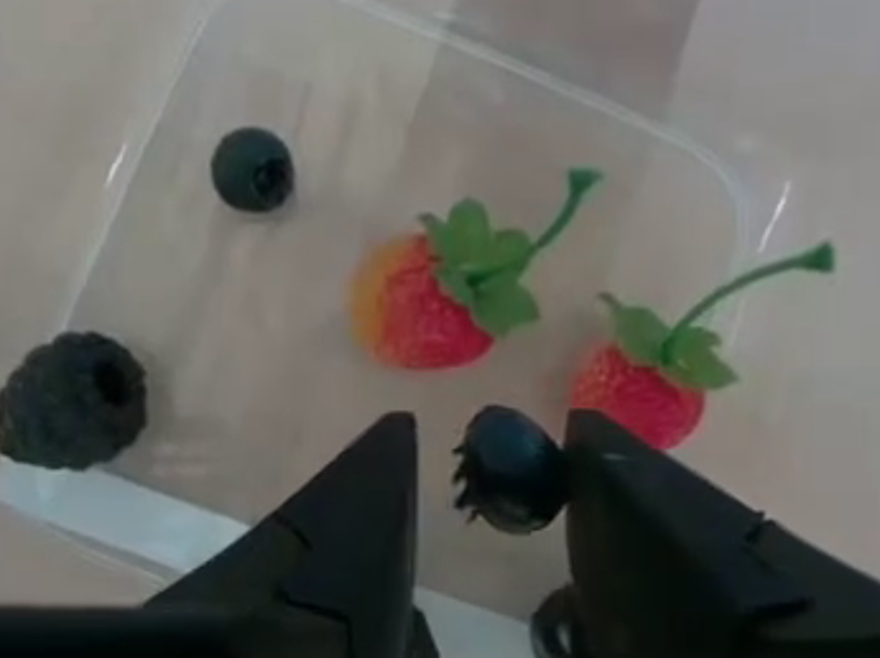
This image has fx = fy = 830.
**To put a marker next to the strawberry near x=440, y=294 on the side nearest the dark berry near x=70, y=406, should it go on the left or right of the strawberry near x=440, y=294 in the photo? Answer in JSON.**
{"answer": "left"}

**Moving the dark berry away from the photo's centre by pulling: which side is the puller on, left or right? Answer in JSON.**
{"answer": "left"}

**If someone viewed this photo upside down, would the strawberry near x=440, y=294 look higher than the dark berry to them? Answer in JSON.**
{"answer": "no"}

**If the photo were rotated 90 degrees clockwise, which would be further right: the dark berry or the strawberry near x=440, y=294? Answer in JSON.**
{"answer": "the strawberry"}

